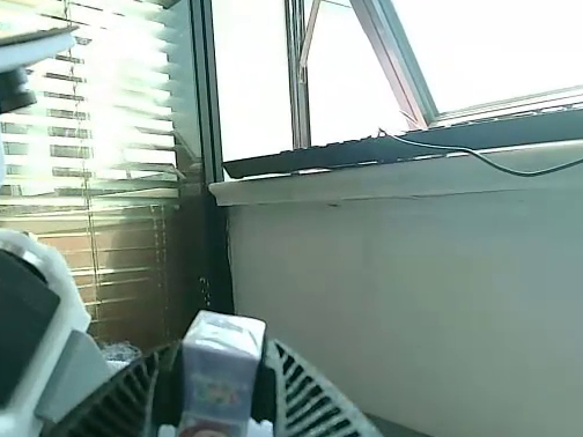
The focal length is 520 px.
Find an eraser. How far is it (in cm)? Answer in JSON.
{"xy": [214, 412], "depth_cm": 12.0}
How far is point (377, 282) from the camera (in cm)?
55.1
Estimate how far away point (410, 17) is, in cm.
88.4
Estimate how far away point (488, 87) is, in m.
0.859
